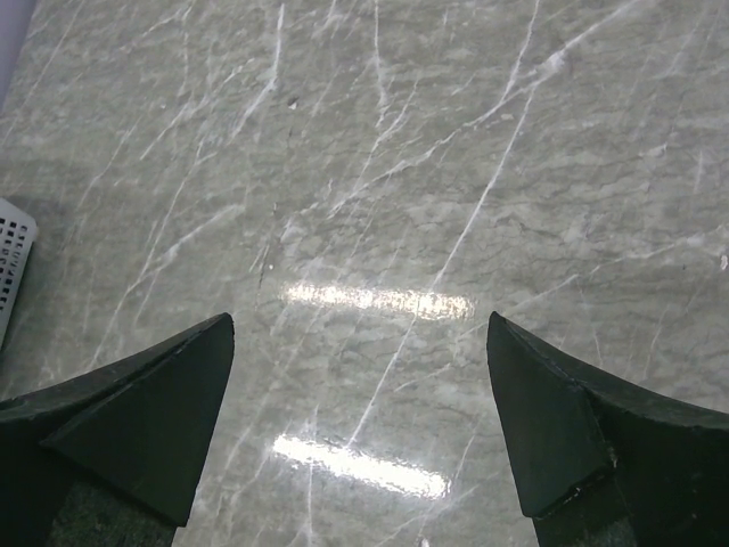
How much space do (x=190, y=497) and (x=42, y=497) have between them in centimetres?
5.8

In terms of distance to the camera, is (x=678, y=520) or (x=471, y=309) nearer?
(x=678, y=520)

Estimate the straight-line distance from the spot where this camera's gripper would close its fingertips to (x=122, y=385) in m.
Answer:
0.076

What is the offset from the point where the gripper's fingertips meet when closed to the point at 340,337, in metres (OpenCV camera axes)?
(-0.021, 0.034, 0.206)

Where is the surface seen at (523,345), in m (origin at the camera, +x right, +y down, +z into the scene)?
(0.038, 0.019, 0.112)

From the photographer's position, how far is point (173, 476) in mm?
106

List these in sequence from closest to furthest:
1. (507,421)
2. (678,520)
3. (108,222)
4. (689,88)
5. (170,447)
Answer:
(678,520), (170,447), (507,421), (689,88), (108,222)

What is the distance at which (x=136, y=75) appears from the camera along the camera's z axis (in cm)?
53.1

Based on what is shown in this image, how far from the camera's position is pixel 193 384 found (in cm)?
11.7

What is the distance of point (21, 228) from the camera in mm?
506

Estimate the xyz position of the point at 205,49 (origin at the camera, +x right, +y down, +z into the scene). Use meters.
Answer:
(-0.187, -0.247, 0.494)

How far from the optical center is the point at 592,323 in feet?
0.952

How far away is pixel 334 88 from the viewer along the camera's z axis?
0.414 meters

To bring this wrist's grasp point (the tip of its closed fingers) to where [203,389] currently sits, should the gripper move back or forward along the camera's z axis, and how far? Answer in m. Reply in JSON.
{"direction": "back", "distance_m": 0.026}

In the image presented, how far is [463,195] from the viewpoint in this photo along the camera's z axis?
343 millimetres

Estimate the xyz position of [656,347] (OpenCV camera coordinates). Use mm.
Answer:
(175, 47, 274)

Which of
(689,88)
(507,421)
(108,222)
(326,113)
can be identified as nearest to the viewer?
(507,421)

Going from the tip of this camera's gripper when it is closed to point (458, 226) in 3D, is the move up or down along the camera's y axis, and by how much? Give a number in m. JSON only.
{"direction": "up", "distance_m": 0.053}

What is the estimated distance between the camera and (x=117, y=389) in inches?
3.35

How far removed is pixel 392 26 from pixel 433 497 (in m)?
0.390

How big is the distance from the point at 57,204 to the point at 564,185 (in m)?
0.561

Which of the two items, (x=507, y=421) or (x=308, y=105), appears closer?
(x=507, y=421)

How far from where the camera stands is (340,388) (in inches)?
13.60

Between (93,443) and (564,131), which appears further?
(564,131)

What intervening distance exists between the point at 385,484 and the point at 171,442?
24.6 cm

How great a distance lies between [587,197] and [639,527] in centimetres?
28.0

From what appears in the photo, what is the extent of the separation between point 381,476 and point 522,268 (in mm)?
179
